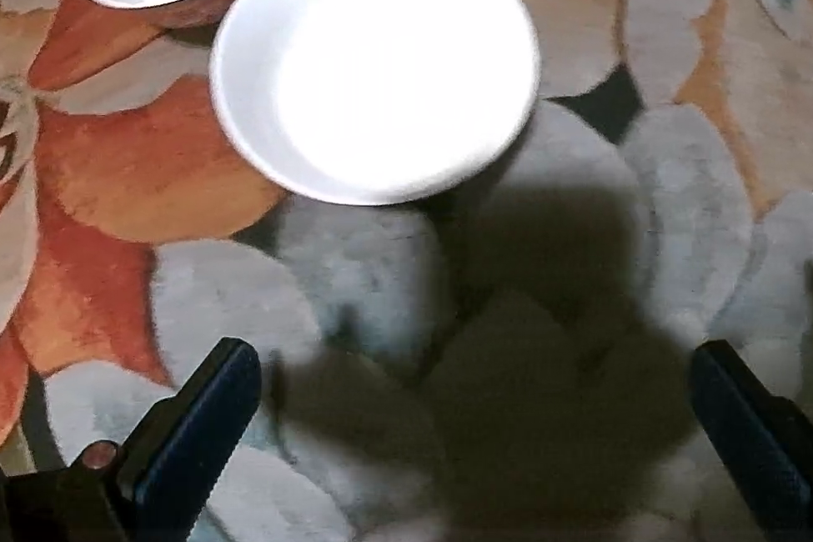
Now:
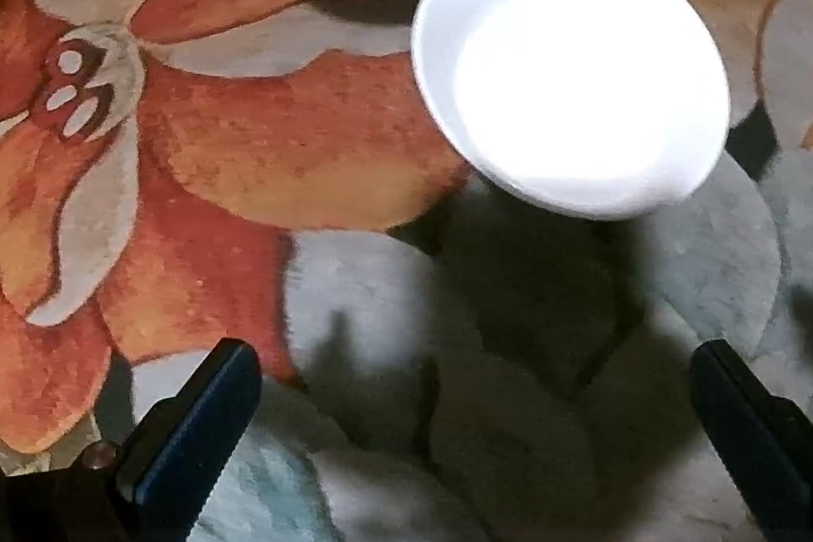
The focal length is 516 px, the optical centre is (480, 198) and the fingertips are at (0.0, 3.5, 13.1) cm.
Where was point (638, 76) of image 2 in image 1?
[454, 56]
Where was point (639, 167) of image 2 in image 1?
[446, 149]
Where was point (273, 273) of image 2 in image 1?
[142, 285]
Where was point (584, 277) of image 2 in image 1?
[418, 261]
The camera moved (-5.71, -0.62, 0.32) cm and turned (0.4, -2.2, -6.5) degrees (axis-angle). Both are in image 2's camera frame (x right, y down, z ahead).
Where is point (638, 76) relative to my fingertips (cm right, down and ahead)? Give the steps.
In image 1: (454, 56)
Lens distortion: small
With the camera's turn undone = (454, 56) rotated by (-0.4, 2.2, 6.5) degrees = (490, 59)
Shift in x = 490 − 638 = -148 px
Pixels from centre = 490 − 480 = 10 px
Depth = (focal length × move right − pixels from centre × move ahead) / shift = (516 × (-5.71) − 10 × 0.32) / (-148) = (-2946.36 − 3.2) / (-148) = -2949.56 / (-148) = 19.9 cm
Right of the camera ≈ 6.4 cm
Down from the camera ≈ -5.0 cm
Offset = (right, down, depth) − fingertips = (6.4, -5.0, 19.9) − (0.0, 3.5, 13.1) = (6.4, -8.5, 6.8) cm
Would the fingertips close on that exact spot? no
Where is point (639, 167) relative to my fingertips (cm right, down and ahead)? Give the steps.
In image 1: (446, 149)
Lens distortion: small
With the camera's turn undone = (446, 149) rotated by (-0.4, 2.2, 6.5) degrees = (471, 150)
Shift in x = 471 − 639 = -168 px
Pixels from centre = 471 − 480 = -9 px
Depth = (focal length × move right − pixels from centre × move ahead) / shift = (516 × (-5.71) − (-9) × 0.32) / (-168) = (-2946.36 − (-2.88)) / (-168) = -2943.48 / (-168) = 17.5 cm
Right of the camera ≈ 5.6 cm
Down from the camera ≈ -1.1 cm
Offset = (right, down, depth) − fingertips = (5.6, -1.1, 17.5) − (0.0, 3.5, 13.1) = (5.6, -4.6, 4.4) cm
Would the fingertips close on that exact spot? no
